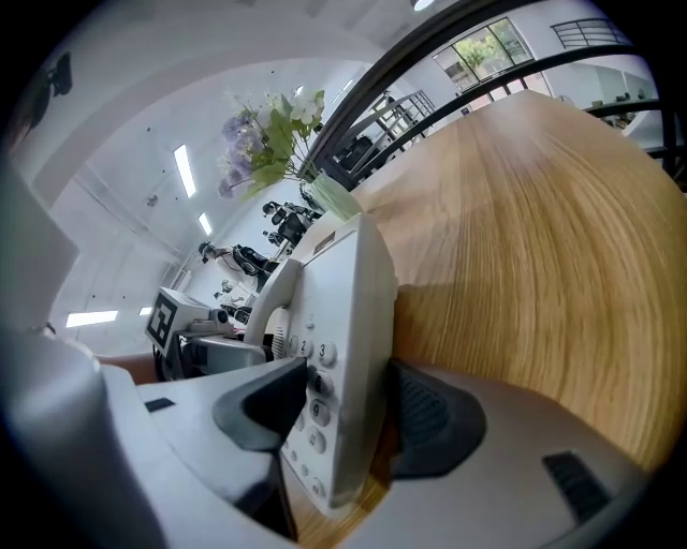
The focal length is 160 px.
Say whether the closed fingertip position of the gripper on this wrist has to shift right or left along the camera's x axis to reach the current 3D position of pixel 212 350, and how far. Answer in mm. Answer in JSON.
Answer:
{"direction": "left", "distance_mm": 112}

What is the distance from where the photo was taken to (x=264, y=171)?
0.748 feet

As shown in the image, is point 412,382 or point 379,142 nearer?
point 412,382

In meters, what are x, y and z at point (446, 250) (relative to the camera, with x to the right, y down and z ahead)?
(0.087, -0.024, 0.129)

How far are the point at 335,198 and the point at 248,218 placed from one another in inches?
215.63

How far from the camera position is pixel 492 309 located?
77 millimetres

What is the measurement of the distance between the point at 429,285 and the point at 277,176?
29.8cm

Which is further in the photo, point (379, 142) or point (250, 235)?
point (250, 235)

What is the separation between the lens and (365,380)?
0.078 meters

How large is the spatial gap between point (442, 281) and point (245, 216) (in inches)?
226.88

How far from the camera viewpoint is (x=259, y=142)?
0.185m

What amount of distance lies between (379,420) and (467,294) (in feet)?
0.325

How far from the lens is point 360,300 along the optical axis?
0.297 feet

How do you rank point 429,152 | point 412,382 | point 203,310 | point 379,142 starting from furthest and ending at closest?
point 379,142
point 429,152
point 203,310
point 412,382

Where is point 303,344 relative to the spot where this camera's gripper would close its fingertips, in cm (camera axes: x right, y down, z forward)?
(-2.3, -0.6, 0.0)

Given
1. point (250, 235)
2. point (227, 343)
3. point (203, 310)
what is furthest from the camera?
point (250, 235)

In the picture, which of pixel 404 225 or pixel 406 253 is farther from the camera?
pixel 404 225

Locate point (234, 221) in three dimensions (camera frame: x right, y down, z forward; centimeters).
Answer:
(-348.6, -177.3, 432.8)

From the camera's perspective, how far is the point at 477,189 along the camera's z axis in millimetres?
131

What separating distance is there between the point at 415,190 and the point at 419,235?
0.382 ft

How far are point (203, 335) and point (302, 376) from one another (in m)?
0.145

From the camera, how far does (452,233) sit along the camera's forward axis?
0.434ft

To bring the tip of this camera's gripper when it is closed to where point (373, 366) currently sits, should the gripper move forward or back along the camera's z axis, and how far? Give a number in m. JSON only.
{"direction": "back", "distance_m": 0.024}

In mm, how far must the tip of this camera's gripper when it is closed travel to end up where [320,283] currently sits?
51

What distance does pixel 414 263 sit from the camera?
5.92 inches

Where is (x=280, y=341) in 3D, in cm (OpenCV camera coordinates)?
(-5.7, 5.5, 13.0)

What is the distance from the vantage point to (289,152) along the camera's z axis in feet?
0.787
